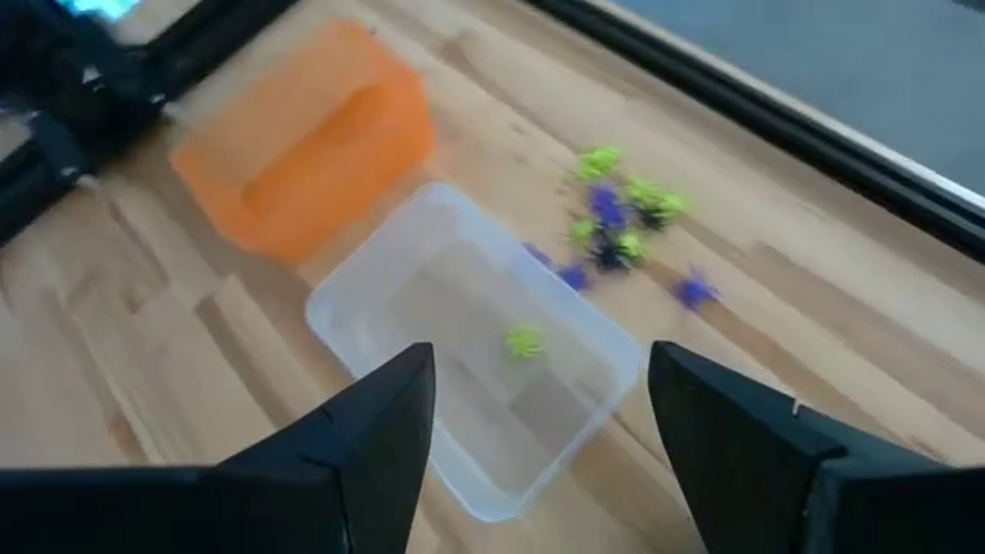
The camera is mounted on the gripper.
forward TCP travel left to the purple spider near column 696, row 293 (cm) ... 22
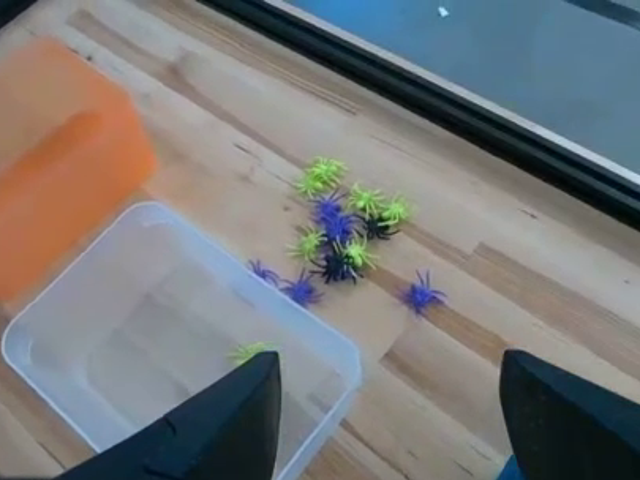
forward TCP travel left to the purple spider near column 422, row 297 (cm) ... 23
